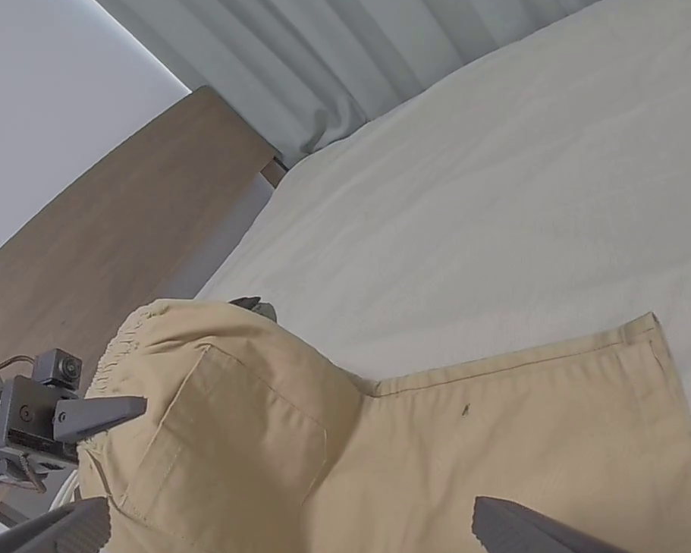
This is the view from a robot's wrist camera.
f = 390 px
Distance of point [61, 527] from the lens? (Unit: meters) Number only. 0.060
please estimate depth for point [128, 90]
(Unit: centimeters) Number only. 117.9
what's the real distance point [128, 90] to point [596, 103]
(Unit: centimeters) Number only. 135.9
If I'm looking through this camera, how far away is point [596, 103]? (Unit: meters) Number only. 0.467
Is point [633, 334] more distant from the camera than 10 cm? yes
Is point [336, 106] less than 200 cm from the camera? yes
